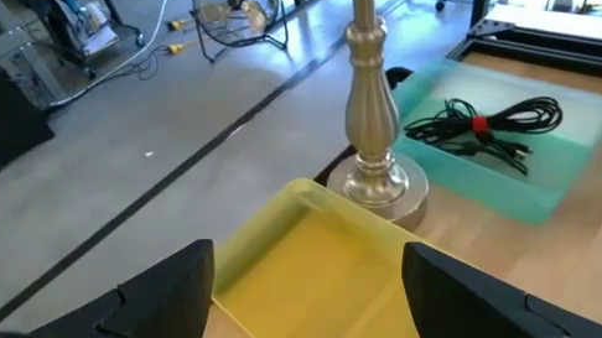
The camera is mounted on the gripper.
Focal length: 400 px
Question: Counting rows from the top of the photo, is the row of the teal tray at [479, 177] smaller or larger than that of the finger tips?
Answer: smaller

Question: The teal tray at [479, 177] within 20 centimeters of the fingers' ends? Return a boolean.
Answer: false

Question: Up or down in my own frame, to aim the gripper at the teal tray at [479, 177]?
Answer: down

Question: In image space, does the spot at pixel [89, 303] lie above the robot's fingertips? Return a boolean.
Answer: false

